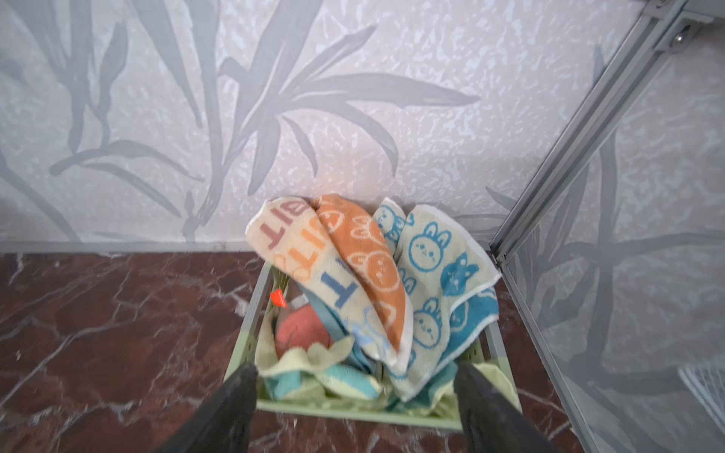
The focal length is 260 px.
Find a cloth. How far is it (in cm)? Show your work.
Pixel: (351, 227)
Edge pixels: (333, 194), (412, 339)
Size in pixels = sqrt((412 - 333)^2 + (339 - 194)^2) = 165 px
Real size ≈ 21.7 cm
Distance from the camera = focal length * real size / size in pixels = 260 * 21.7 / 165 = 34.2 cm
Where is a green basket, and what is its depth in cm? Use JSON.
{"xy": [306, 408], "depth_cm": 24.7}
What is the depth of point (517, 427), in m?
0.06
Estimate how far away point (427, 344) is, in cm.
32.9
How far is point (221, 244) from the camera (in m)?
0.48
